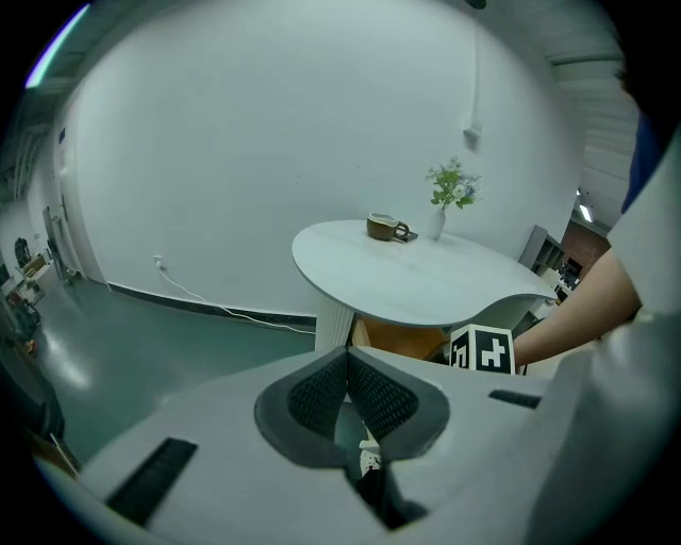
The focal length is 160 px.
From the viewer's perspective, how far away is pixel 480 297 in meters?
0.288

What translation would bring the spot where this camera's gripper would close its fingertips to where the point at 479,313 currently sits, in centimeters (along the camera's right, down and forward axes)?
(25.4, 3.1, 13.9)

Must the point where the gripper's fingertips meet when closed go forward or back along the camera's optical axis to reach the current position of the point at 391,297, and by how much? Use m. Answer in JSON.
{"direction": "forward", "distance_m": 0.145}

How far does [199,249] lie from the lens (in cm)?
70.5

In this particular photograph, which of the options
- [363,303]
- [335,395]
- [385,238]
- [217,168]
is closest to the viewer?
[335,395]

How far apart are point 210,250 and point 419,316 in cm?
98.1

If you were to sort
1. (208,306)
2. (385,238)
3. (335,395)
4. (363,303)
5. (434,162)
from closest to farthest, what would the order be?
(335,395) → (363,303) → (385,238) → (434,162) → (208,306)

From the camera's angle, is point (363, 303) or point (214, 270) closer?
point (363, 303)

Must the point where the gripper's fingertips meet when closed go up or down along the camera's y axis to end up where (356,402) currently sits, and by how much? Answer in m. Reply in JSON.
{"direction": "down", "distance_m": 0.030}

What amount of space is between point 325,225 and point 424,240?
1.259 feet

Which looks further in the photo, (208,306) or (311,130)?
(208,306)

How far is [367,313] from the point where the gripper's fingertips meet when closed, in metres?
0.113

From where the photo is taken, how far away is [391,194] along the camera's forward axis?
67.9 cm

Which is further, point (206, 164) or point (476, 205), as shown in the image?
point (476, 205)

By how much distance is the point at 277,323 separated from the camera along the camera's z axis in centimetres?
100.6

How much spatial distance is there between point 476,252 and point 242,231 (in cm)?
109.2

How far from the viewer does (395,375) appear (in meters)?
0.063

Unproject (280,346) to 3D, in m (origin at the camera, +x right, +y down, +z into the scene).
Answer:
(-0.381, 0.469, 0.887)

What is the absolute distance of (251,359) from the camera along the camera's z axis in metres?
0.777

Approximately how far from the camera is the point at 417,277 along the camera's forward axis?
1.070 ft

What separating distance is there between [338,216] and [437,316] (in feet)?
1.981

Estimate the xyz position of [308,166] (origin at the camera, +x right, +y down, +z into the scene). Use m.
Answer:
(-0.144, -0.426, 0.590)

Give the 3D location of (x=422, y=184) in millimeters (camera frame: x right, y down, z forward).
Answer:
(378, -402, 663)

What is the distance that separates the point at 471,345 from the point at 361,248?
0.319m

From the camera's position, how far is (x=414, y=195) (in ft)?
2.257

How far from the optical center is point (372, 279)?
29.4 cm

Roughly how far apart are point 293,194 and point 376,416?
74.0cm
